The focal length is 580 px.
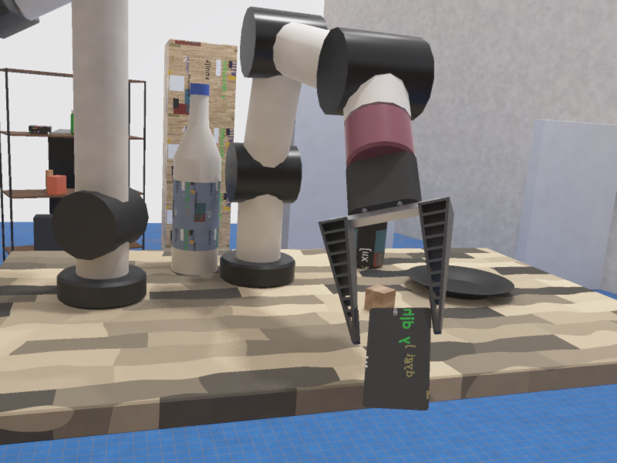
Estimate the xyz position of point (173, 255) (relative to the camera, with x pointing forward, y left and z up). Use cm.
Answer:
(93.9, 21.9, -3.8)

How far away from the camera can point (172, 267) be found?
948mm

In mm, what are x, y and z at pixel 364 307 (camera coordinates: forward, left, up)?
(822, -80, -108)

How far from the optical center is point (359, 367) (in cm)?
62.8

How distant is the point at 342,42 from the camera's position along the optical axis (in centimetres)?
59.7

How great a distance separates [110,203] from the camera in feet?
2.401

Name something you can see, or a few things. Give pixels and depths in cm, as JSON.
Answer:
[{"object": "plate", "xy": [466, 282], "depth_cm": 98.6}, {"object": "card", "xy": [398, 359], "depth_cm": 48.2}, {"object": "block", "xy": [379, 297], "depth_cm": 80.2}, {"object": "bottle", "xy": [196, 192], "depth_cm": 90.5}]

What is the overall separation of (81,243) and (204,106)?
298 millimetres

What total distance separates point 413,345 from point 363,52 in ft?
0.982

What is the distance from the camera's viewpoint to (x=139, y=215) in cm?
79.3

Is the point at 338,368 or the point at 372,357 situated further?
the point at 338,368

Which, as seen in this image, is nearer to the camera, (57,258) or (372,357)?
(372,357)

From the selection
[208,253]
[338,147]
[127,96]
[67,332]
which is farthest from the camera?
[338,147]

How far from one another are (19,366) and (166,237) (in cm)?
234.6

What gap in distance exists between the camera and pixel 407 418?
2.132 meters

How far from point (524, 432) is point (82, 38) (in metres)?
1.990

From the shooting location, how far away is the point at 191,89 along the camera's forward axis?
901 millimetres

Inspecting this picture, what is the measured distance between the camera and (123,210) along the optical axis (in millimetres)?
749
